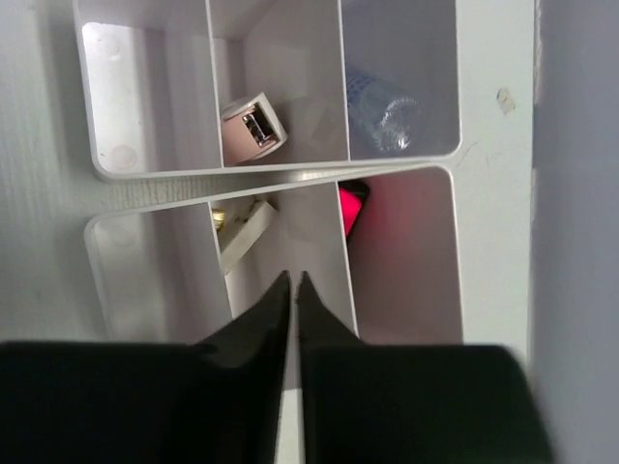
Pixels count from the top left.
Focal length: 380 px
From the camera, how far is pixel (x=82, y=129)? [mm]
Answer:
Approximately 211 millimetres.
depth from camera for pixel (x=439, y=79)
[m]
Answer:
That's 0.173 metres.
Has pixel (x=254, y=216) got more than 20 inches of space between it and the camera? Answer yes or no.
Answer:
no
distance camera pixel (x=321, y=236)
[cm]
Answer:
It's about 18.0 centimetres away.
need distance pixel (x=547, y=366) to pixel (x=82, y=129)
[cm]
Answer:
I get 55.3 centimetres.
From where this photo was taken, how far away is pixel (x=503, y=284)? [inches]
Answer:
That's 16.4 inches.
